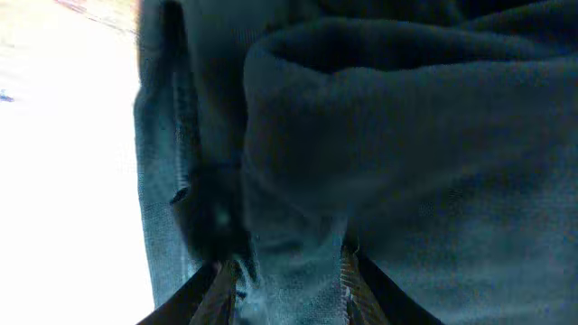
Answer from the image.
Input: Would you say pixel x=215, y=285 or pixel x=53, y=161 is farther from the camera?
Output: pixel x=53, y=161
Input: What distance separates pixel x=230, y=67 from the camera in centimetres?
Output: 8.2 centimeters
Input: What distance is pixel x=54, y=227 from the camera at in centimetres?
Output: 10.4 centimeters
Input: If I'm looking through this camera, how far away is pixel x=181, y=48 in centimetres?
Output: 8.5 centimeters
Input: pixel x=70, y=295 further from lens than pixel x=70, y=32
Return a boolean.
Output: true
